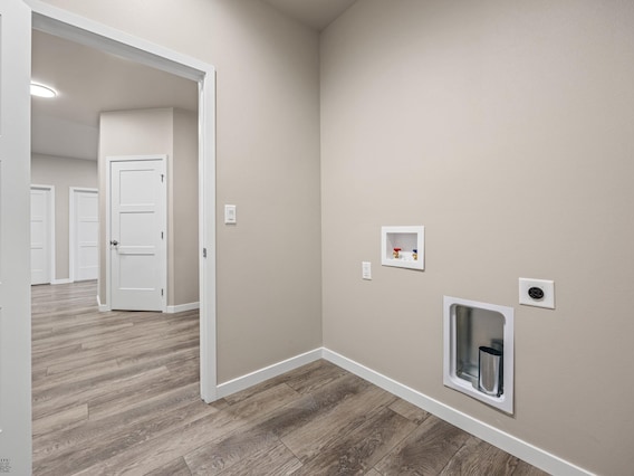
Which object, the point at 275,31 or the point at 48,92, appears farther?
the point at 48,92

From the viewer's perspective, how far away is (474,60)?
145 centimetres

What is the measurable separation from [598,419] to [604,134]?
110 cm

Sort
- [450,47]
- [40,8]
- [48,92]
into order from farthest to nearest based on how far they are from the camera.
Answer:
[48,92] > [450,47] > [40,8]

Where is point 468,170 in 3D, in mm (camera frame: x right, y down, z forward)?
(762, -343, 1483)

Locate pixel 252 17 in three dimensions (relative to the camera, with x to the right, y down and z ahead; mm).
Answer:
(-445, -1501, 1898)

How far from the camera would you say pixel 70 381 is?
1884 millimetres

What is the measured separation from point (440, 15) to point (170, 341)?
3.27 metres

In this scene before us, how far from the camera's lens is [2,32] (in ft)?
3.34

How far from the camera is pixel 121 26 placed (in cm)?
139

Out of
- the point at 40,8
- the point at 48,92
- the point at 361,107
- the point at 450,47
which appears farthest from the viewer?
the point at 48,92

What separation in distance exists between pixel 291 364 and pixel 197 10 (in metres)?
2.42

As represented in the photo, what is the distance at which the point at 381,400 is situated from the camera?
1.77 meters

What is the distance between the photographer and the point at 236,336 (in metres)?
1.83

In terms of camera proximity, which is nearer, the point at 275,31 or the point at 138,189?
the point at 275,31

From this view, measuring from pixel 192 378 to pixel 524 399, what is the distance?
1.97 m

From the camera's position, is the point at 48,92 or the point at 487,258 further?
the point at 48,92

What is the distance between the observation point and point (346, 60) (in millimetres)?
2091

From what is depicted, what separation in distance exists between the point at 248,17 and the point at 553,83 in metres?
1.79

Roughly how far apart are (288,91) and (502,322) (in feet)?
6.58

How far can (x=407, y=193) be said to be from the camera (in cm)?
174

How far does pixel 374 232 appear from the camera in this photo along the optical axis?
193cm

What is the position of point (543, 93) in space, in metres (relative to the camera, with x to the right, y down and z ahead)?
(0.95, -0.61, 1.26)
